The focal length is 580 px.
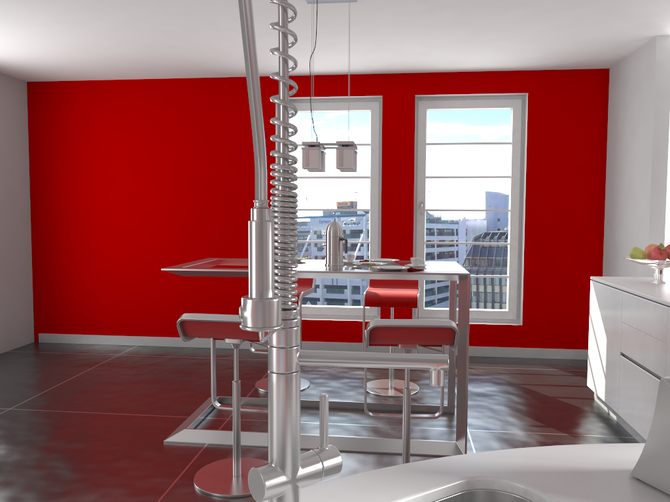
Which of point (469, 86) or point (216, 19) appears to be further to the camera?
point (469, 86)

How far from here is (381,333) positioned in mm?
2543

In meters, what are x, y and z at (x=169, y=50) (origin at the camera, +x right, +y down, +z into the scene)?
(-1.31, -1.59, 4.59)

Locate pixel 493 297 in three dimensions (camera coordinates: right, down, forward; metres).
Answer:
(1.49, 0.43, 5.46)

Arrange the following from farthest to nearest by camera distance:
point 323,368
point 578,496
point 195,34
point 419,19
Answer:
1. point 323,368
2. point 195,34
3. point 419,19
4. point 578,496

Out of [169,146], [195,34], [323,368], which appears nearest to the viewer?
[195,34]

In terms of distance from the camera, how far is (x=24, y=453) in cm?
315

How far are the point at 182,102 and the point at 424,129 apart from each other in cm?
232

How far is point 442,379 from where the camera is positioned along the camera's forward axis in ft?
2.31

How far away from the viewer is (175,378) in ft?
15.1

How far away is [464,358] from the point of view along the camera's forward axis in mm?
3118

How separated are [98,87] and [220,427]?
3749 millimetres

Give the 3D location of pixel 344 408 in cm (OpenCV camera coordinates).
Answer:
(6, 106, 391)

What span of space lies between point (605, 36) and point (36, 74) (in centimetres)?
489

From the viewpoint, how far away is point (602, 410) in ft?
12.8

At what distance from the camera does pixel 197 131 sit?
18.2 feet

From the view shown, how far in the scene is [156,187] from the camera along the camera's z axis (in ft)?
18.5

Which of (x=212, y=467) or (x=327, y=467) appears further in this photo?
(x=212, y=467)

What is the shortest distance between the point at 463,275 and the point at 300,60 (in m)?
2.69

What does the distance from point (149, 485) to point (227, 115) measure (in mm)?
3650

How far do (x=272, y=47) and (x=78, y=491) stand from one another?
3323mm

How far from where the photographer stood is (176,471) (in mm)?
2946

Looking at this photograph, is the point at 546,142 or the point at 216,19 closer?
the point at 216,19
